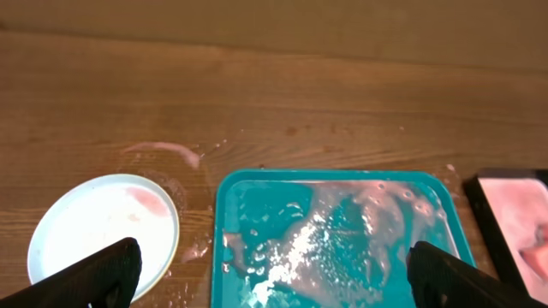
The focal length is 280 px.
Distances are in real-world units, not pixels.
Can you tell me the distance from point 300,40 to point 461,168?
428 mm

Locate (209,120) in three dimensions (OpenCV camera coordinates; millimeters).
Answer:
(-124, -65, 523)

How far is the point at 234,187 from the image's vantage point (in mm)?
461

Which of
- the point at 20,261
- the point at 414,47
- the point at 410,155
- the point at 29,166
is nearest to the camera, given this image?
the point at 20,261

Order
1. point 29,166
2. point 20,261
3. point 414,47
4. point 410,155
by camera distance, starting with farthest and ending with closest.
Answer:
point 414,47
point 410,155
point 29,166
point 20,261

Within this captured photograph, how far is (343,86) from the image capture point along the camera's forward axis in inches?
24.10

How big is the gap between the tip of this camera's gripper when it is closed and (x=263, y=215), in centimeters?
35.8

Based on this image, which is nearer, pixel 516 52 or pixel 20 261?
pixel 20 261

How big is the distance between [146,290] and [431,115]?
62.6 centimetres

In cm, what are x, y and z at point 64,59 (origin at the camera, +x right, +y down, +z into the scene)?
(-41.8, -19.0, 54.6)

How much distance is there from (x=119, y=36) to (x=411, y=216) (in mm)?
683

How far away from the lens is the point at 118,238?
1.301 ft

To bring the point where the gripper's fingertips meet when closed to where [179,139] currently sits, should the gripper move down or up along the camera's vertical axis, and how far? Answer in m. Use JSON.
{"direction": "up", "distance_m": 0.062}

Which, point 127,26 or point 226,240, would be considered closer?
point 226,240

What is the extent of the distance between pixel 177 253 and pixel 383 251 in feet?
1.04

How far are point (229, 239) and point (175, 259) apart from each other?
0.08 meters

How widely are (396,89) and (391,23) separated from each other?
0.14m

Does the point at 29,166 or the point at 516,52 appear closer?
the point at 29,166

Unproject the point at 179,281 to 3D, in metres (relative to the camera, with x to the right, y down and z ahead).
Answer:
(-0.134, 0.178, 0.387)

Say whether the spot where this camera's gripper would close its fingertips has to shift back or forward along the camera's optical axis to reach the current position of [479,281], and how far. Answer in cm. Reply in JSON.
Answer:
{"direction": "back", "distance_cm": 2.9}

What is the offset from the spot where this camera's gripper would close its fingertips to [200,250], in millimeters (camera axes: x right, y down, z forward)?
(-109, 108, 316)

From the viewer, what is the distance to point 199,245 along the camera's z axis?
0.41 m

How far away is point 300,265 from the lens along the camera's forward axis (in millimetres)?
418

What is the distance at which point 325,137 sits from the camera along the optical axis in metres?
0.54

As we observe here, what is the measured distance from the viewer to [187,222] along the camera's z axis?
42.8 centimetres

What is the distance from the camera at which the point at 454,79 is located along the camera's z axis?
677mm

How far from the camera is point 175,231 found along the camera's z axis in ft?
1.34
